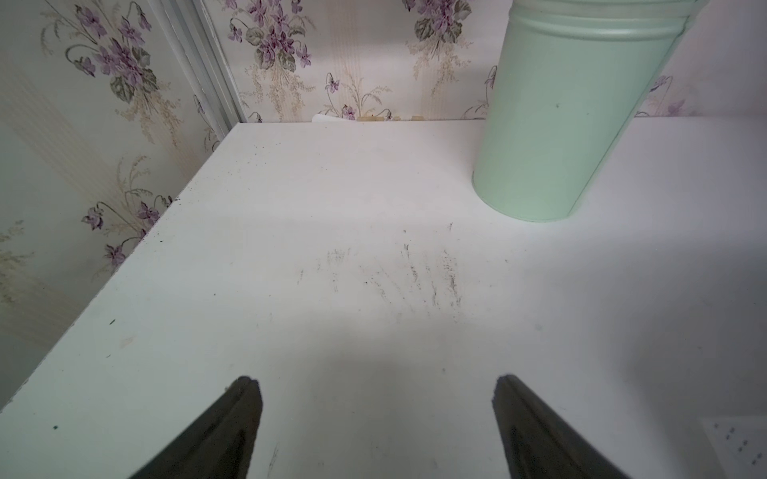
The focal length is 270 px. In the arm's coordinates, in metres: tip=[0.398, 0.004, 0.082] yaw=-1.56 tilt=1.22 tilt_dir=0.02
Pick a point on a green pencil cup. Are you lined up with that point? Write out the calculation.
Green pencil cup: pixel (584, 55)
Where the gripper would land if lowered straight down: (383, 431)
Offset right in the image ≈ 0.123 m
Offset up in the image ≈ 0.150 m
Image right, in the arm's axes = (cos(yaw), sin(yaw)) = (cos(-1.56), sin(-1.56)) = (0.011, -1.000)
Image up, in the arm's axes = (-sin(yaw), cos(yaw)) = (1.000, 0.011)
Move = offset right · image right + offset up · image up = 0.123 · (0.011, -1.000) + 0.150 · (1.000, 0.011) = (0.151, -0.121) m
New position = tip + move = (0.398, 0.004) + (0.151, -0.121) = (0.549, -0.117) m
Distance to move = √(0.151² + (-0.121)²) = 0.193 m
Lined up (within 0.02 m)? 0.193 ≥ 0.02, so no
